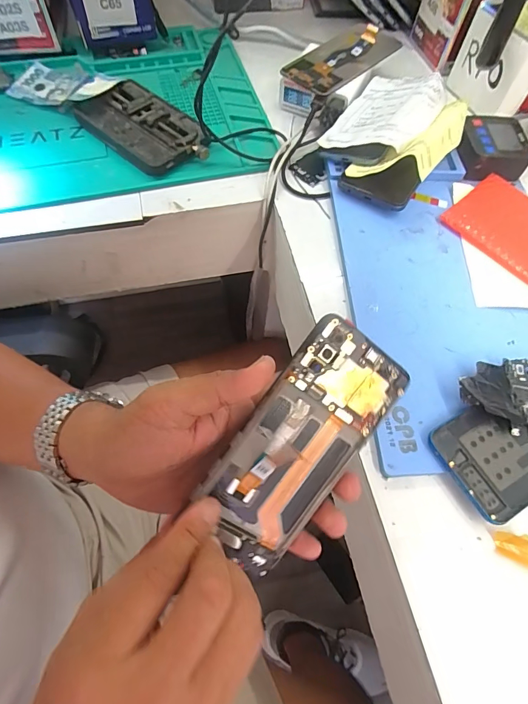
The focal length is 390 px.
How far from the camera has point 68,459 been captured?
0.26 meters

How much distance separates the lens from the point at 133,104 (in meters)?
0.45

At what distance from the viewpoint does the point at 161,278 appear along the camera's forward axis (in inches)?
19.33

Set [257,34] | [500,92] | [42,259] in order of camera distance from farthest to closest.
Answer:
[257,34] > [500,92] > [42,259]

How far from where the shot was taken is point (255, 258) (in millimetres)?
494

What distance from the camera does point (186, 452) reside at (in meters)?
0.23

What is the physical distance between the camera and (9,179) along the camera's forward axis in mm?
415

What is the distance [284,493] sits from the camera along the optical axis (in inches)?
9.59

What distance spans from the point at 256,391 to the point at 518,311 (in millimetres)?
287

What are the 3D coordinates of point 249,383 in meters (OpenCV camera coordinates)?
(-0.008, 0.017, 0.212)

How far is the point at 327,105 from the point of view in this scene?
454 millimetres

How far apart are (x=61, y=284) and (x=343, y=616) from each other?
3.011 feet

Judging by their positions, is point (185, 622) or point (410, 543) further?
point (410, 543)

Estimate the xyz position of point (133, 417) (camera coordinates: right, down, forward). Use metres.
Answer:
(-0.071, 0.035, 0.213)

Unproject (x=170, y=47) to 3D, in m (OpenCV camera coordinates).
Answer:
(-0.128, -0.414, 0.534)

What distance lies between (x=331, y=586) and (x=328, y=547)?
0.10 m

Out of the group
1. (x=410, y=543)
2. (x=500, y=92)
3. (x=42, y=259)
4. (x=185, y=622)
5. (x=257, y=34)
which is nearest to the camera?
(x=185, y=622)

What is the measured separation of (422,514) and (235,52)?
619 millimetres

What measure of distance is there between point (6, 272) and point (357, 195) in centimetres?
38.5

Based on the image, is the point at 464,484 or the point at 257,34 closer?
the point at 464,484

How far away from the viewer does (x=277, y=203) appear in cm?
42.6

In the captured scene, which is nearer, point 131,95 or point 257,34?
point 131,95

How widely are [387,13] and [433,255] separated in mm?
440
